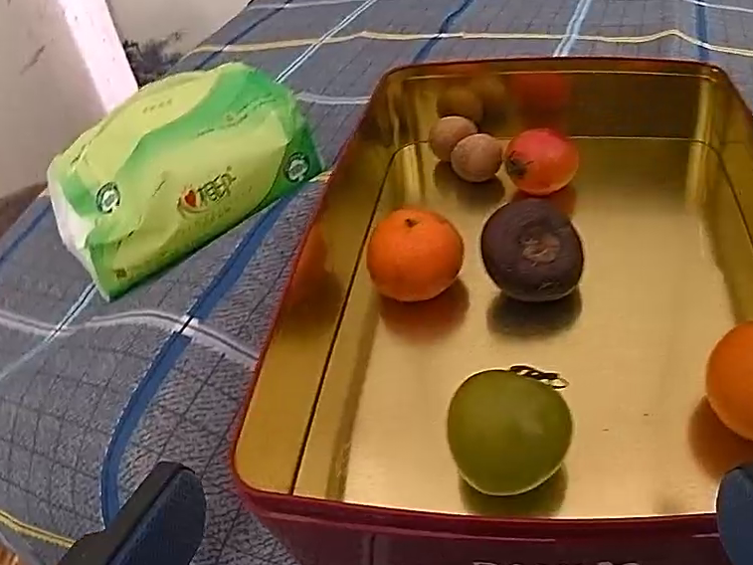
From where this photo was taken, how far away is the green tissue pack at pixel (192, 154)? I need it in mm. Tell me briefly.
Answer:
The distance between the lens and the green tissue pack at pixel (192, 154) is 267 mm.
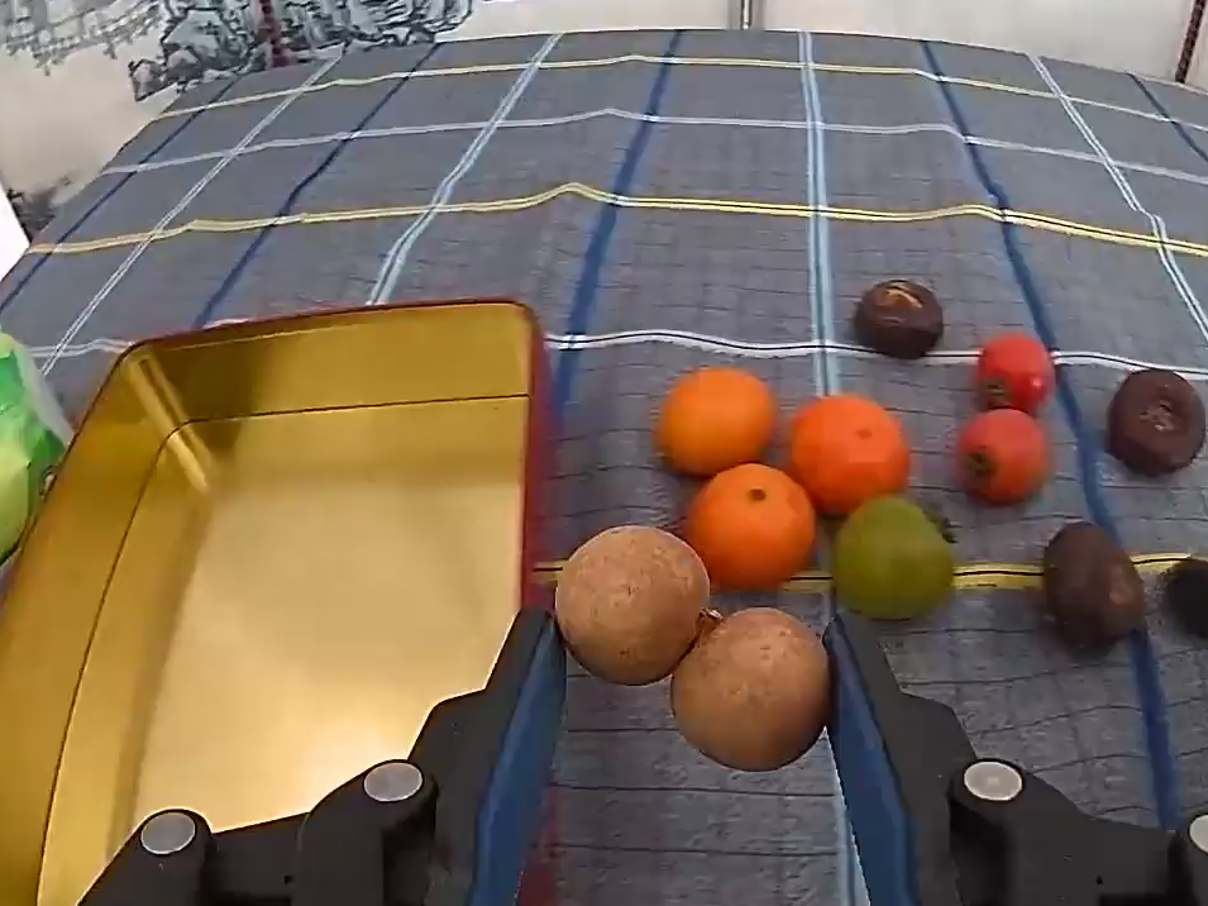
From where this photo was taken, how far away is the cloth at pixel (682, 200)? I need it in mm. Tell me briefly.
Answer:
The distance between the lens and the cloth at pixel (682, 200) is 393 mm.
